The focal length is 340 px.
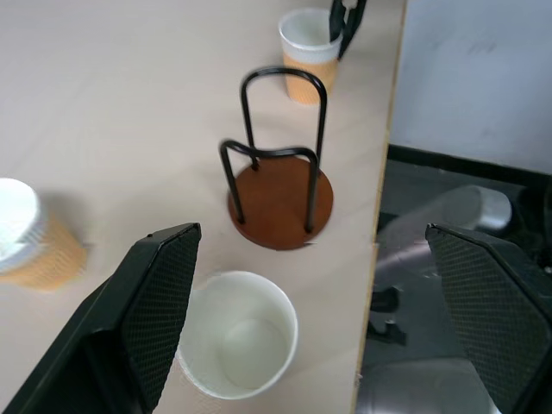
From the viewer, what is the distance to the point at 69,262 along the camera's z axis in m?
0.295

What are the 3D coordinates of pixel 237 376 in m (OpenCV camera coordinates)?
(-0.030, 0.133, 0.266)

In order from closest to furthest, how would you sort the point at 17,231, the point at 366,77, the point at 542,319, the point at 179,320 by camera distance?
the point at 542,319, the point at 179,320, the point at 17,231, the point at 366,77

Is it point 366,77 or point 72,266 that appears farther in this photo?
point 366,77

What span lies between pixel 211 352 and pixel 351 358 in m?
0.111

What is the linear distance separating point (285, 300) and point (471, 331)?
0.137 meters

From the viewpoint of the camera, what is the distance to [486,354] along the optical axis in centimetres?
7.5

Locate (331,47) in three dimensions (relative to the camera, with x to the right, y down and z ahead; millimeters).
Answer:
(58, -166, 349)

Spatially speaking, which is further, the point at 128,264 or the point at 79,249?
the point at 79,249

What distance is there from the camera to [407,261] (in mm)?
518

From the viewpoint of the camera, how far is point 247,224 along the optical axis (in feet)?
1.058

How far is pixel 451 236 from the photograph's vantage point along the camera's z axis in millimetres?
91

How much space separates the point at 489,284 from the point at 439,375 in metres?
0.366

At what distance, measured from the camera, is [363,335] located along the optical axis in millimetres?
282

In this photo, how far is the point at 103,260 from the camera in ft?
1.055

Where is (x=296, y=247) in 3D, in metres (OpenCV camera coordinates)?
(0.019, 0.037, 0.316)

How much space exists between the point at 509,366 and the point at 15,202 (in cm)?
32.5

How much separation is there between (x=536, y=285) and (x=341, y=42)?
0.342 metres

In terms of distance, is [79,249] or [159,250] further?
[79,249]

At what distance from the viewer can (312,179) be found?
9.82 inches

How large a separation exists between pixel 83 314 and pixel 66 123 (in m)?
0.438

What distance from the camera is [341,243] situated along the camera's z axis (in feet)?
1.051

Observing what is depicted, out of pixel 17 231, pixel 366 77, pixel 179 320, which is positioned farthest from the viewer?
pixel 366 77
